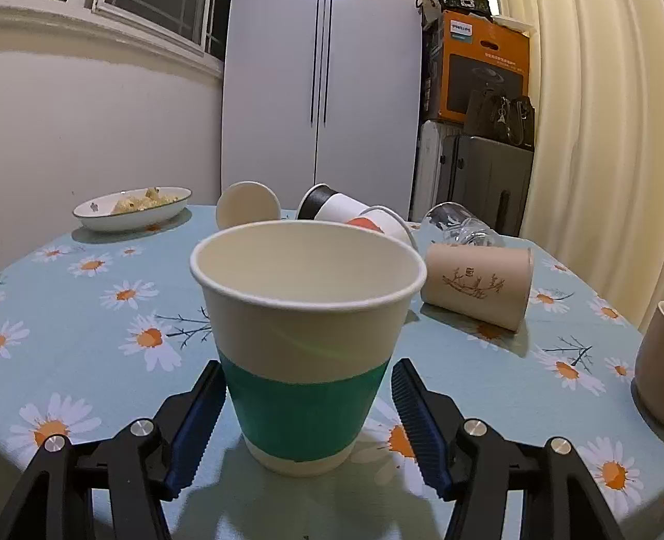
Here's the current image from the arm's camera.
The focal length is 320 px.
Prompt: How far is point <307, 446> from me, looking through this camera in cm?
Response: ~10 cm

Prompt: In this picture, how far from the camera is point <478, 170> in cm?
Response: ~106 cm

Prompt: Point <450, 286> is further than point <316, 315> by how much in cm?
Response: ~16 cm

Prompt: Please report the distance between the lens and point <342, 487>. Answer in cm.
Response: ~11 cm

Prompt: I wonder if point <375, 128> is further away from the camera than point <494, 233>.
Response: Yes

